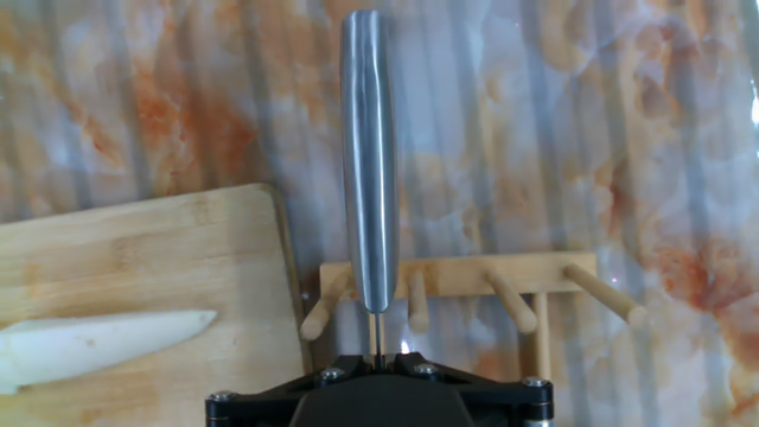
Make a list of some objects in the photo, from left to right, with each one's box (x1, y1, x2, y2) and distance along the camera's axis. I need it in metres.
- wooden cutting board: [0, 185, 310, 427], 0.310 m
- white knife: [0, 311, 216, 394], 0.294 m
- wooden peg rack: [301, 251, 648, 378], 0.306 m

